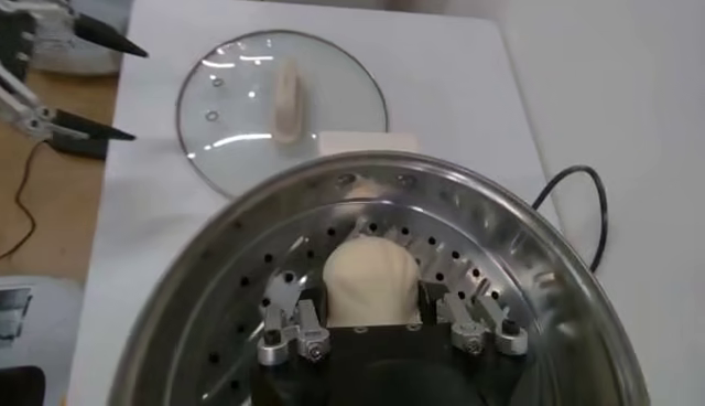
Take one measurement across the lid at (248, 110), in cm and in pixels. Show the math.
Real size ≈ 27.2 cm
Edge pixels: (181, 140), (359, 63)
Apparent size = √((359 − 181)² + (140 − 63)²) = 194 px
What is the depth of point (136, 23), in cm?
50.7
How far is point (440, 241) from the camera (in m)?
0.306
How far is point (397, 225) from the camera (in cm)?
30.6
